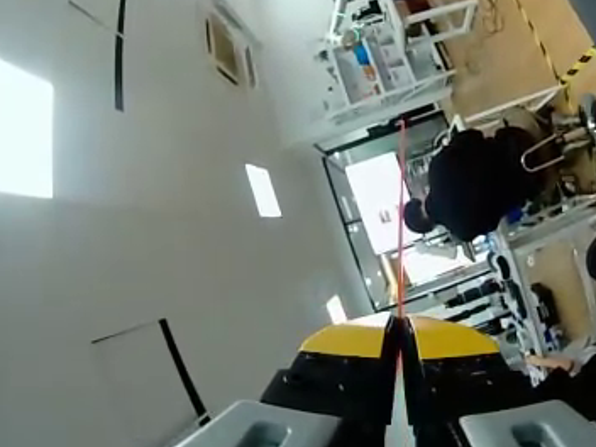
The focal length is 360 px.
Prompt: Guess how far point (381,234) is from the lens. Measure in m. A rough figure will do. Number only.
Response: 2.3

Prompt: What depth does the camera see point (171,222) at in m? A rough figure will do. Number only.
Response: 2.3

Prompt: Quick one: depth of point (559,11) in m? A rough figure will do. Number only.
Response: 1.3

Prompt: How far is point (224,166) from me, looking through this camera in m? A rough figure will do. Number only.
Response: 3.3

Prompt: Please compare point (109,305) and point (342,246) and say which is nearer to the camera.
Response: point (109,305)

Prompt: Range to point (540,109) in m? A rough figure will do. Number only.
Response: 1.9

